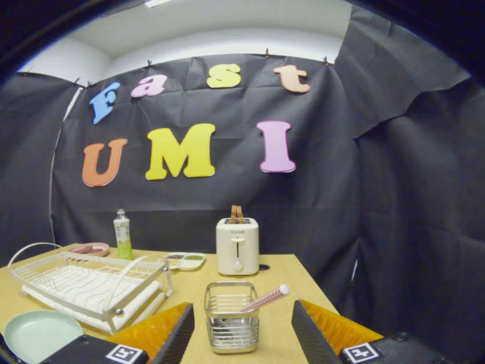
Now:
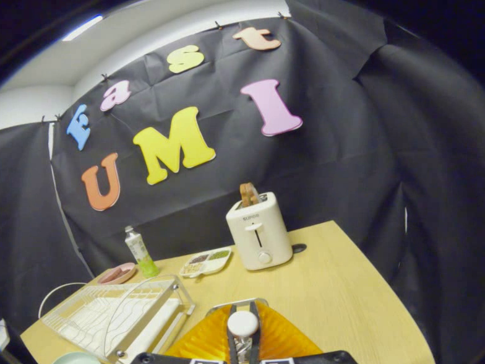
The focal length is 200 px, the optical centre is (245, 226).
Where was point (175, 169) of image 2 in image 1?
[174, 173]
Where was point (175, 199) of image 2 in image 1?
[165, 200]
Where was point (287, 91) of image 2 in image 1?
[294, 137]
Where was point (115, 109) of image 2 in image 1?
[144, 99]
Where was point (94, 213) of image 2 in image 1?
[82, 186]
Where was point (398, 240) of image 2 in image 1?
[344, 284]
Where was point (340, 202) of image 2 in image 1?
[304, 242]
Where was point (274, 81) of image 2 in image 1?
[287, 124]
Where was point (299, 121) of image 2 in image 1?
[293, 166]
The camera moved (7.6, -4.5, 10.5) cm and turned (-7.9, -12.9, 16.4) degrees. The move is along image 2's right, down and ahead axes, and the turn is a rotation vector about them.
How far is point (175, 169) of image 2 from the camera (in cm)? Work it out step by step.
Match in image 1: (174, 173)
Lens distortion: too large to triangulate
Depth by eye ≈ 73.1 cm
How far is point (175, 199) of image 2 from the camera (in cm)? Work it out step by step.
Match in image 1: (165, 200)
Lens distortion: too large to triangulate
Depth by eye ≈ 76.7 cm
